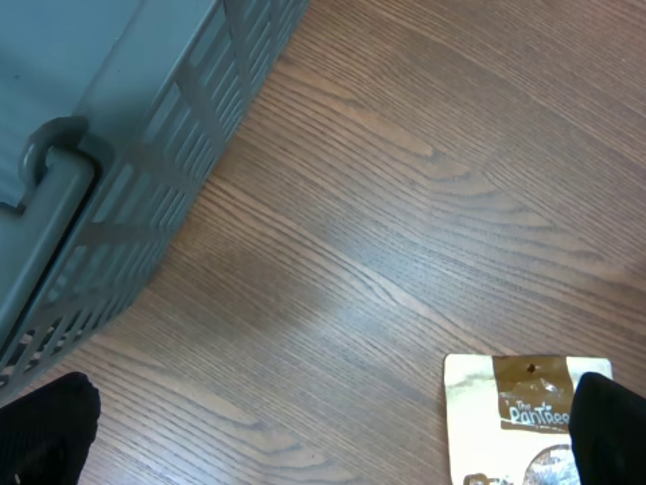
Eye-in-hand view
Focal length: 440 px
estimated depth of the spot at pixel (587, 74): 40.4 centimeters.
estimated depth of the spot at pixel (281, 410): 38.0 centimeters.
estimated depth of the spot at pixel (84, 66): 34.9 centimeters.
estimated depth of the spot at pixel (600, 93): 40.4 centimeters.
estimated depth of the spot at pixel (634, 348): 40.1 centimeters.
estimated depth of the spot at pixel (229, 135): 34.8 centimeters.
